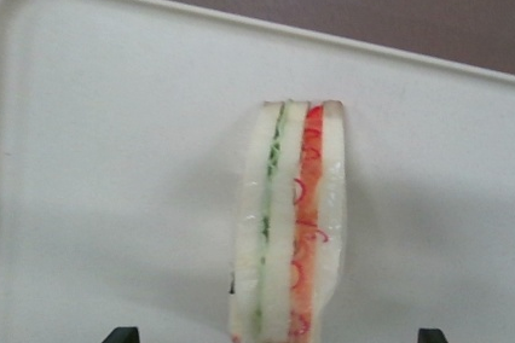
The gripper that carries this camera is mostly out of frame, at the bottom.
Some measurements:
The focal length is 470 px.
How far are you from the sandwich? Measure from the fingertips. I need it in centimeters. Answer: About 6.6 centimeters.
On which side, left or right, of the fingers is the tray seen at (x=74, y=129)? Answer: Left.
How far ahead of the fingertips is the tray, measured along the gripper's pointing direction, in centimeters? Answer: About 12.5 centimeters.
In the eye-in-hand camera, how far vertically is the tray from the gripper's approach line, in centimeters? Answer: Up by 6.5 centimeters.
